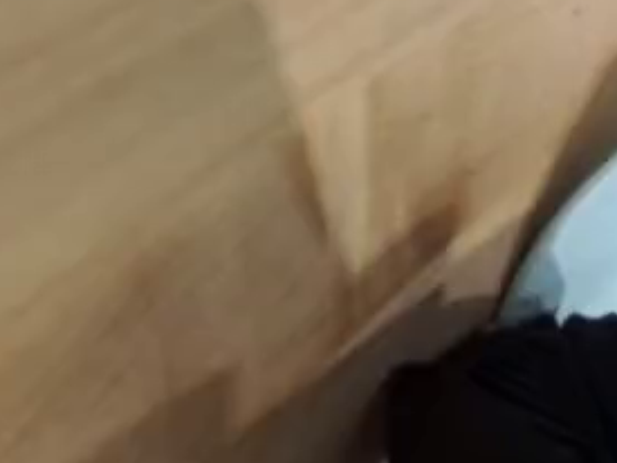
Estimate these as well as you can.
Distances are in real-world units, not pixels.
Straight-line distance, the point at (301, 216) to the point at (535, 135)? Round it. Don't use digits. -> Three inches.
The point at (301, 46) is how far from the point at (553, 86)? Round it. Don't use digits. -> Three inches.
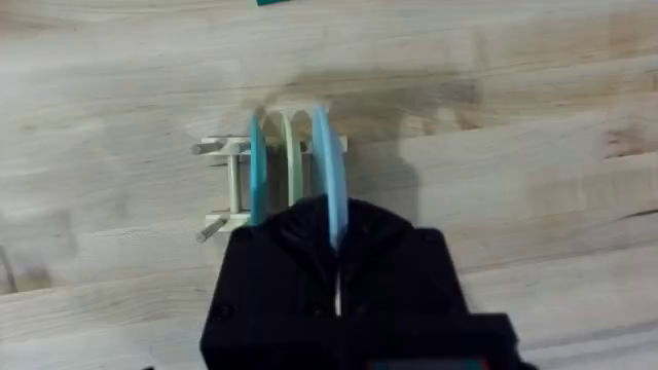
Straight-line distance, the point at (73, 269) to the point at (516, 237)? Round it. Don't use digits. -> Sixteen inches.
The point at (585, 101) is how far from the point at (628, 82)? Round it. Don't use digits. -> Two inches.
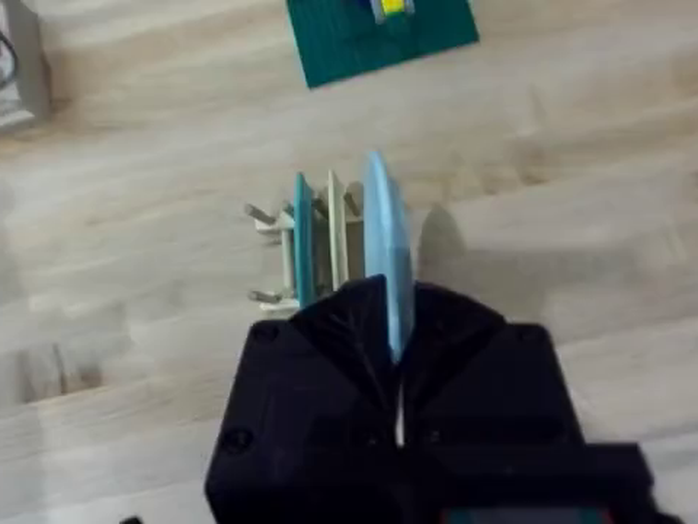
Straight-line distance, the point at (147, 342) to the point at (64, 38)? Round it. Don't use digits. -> Twelve inches.
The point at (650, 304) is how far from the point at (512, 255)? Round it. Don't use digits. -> Five inches.
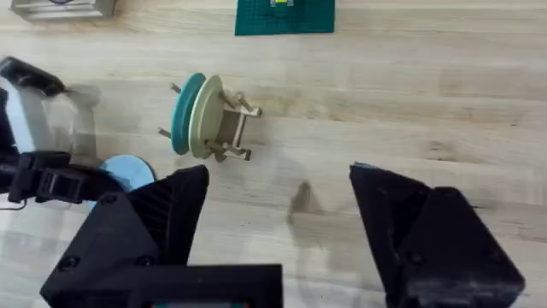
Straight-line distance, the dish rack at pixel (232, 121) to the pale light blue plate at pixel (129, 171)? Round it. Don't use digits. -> Seven inches.
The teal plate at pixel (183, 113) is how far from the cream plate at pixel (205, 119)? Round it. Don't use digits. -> One inch.
